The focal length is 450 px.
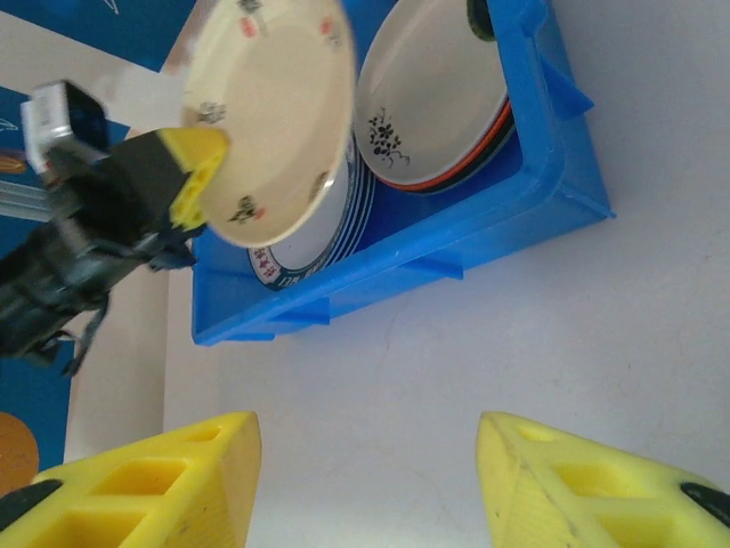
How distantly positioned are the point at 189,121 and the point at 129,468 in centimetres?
27.3

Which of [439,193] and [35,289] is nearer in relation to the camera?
[35,289]

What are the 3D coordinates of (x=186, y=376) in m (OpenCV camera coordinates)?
(-0.271, 0.157, 0.685)

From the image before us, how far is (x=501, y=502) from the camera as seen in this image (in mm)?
79

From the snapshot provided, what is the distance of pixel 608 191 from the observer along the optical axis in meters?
0.241

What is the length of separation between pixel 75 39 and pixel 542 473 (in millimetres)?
615

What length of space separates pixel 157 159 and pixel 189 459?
243 millimetres

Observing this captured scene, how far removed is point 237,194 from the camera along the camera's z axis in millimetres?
281

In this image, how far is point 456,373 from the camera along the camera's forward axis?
0.991 ft

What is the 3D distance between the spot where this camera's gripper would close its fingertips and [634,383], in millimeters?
184

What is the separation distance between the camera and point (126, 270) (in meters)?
0.289

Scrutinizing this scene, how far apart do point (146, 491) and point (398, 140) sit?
11.84 inches

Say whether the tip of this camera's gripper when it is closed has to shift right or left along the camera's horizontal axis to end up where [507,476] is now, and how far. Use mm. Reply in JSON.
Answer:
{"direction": "right", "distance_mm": 23}

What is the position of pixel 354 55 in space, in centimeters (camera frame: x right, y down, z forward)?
(-0.4, -10.0, 20.3)

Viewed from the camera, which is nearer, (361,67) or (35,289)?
(35,289)

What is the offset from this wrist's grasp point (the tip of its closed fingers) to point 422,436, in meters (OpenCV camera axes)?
(0.041, 0.082, 0.223)

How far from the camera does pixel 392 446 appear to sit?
338mm

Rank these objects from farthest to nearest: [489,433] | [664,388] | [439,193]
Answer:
[439,193], [664,388], [489,433]

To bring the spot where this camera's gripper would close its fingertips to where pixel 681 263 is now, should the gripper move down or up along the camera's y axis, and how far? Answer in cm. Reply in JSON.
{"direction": "up", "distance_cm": 3.9}

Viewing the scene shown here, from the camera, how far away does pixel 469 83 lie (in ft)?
0.948

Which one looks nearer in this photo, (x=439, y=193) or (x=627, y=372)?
(x=627, y=372)

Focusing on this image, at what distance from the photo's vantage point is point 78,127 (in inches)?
11.34

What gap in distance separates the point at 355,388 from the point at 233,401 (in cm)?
23.9

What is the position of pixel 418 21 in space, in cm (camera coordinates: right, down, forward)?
(4.0, -18.4, 32.5)

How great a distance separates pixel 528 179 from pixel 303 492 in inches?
14.23

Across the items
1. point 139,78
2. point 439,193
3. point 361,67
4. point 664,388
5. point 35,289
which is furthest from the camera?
point 139,78

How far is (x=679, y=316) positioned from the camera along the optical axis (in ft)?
0.687
